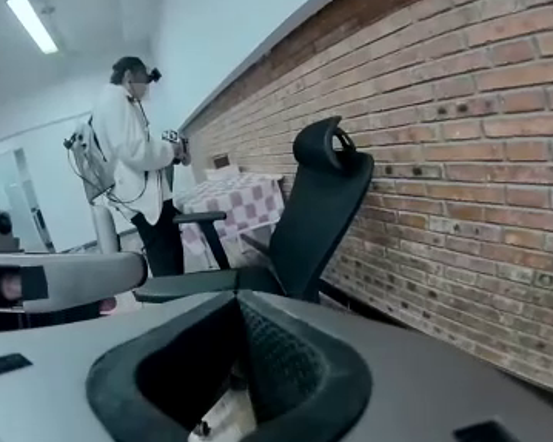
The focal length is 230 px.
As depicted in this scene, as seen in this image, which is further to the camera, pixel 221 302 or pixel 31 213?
pixel 31 213

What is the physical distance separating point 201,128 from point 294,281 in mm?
2236

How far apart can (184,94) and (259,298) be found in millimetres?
2531

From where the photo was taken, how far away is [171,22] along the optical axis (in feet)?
5.235

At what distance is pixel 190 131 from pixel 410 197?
2827 millimetres

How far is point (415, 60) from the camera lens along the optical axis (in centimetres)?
54.4

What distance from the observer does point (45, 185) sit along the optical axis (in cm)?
239.2

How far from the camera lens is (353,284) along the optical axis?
120.6 centimetres

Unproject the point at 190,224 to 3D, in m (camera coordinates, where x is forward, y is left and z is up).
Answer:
(1.108, 0.425, -0.024)

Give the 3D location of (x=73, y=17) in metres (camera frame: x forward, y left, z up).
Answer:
(1.467, 2.419, 2.400)

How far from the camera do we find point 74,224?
2.741 metres

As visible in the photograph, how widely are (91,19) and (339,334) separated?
3761 mm

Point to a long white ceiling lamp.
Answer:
(31, 23)

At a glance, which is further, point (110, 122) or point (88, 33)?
point (88, 33)

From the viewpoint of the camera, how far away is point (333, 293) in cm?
137.4

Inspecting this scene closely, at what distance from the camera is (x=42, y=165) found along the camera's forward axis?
230.6 centimetres

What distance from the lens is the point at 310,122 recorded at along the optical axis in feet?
3.322

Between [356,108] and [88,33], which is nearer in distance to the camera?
[356,108]
